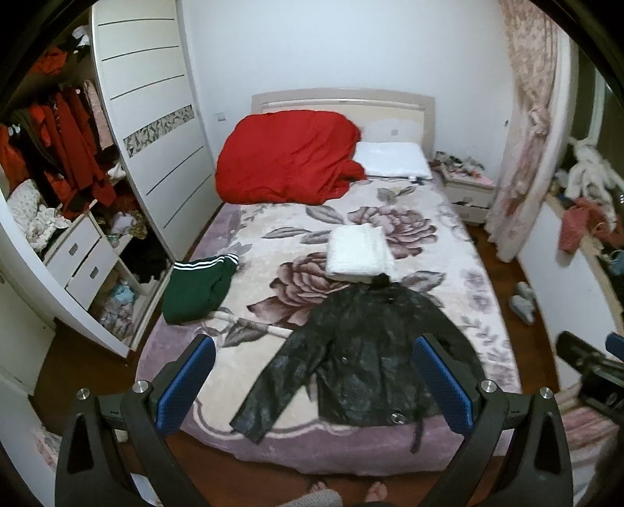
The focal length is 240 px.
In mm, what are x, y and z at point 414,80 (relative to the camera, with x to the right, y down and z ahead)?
(677, -1198, 1187)

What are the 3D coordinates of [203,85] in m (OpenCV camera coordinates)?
(-0.864, -1.380, 1.403)

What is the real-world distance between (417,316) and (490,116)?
161.2 centimetres

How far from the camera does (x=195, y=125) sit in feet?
5.20

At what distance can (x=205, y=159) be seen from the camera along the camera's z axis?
5.944 feet

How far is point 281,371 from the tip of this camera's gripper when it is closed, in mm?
655

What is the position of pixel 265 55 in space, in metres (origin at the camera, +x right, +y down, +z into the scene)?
(-0.334, -1.424, 1.224)

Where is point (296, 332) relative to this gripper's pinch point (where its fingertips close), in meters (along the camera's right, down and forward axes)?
(-0.055, 0.203, 0.644)

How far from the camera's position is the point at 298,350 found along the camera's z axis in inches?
29.12

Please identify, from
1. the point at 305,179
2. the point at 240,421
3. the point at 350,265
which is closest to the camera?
the point at 240,421

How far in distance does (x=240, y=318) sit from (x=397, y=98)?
1606 millimetres

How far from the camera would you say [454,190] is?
143.0cm

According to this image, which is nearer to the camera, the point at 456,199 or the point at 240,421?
the point at 240,421

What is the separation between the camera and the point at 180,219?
5.354ft

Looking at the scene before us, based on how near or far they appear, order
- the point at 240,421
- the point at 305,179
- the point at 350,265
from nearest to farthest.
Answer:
the point at 240,421 < the point at 350,265 < the point at 305,179

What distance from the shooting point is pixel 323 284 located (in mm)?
910

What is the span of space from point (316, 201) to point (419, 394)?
999 millimetres

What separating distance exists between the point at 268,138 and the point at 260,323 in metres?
1.08

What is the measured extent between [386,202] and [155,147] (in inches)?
59.91

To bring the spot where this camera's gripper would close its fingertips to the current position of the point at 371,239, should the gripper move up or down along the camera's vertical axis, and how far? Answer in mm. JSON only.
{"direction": "up", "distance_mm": 116}

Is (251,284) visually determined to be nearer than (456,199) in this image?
Yes

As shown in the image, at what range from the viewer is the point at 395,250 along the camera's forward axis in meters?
0.98

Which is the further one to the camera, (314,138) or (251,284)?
(314,138)

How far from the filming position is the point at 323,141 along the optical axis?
1.29m

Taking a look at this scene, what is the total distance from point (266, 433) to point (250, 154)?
1.36m

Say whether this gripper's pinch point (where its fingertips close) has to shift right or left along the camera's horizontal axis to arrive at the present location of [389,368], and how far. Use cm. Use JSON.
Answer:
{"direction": "right", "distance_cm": 23.5}

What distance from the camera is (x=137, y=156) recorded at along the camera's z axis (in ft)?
3.72
